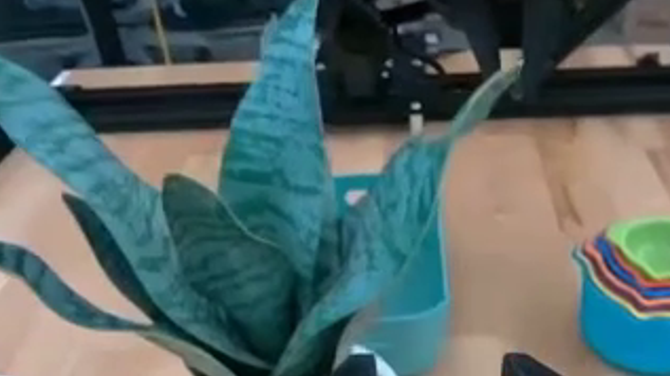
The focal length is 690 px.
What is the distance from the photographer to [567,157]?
0.606m

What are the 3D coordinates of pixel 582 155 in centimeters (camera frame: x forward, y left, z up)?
(60.7, -22.2, 2.9)

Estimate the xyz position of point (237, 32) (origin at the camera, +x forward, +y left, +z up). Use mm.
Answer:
(3022, 407, 652)

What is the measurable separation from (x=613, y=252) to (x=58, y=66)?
9.411 feet

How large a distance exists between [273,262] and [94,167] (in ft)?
0.235

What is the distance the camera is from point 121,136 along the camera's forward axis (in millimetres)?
712

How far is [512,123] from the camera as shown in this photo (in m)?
0.665

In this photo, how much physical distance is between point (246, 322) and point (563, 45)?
0.930ft

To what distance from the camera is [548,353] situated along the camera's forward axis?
0.410 m

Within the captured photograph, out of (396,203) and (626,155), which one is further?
(626,155)

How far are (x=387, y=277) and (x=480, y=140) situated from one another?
1.484 ft

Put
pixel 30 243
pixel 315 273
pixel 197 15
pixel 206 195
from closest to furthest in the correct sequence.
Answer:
pixel 206 195 → pixel 315 273 → pixel 30 243 → pixel 197 15

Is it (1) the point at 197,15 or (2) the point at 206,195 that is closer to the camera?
(2) the point at 206,195

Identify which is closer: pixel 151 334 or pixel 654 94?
pixel 151 334

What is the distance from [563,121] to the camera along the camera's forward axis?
661 millimetres

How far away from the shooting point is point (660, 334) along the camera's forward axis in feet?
1.197

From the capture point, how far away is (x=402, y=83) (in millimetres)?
680

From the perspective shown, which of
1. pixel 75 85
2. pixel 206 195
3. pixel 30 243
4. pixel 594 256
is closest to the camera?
pixel 206 195

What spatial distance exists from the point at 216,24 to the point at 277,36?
2.972 m

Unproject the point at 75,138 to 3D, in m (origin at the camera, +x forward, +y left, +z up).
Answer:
(0.250, 0.092, 0.017)

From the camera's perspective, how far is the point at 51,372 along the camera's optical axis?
1.486 feet

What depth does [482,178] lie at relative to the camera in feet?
1.927
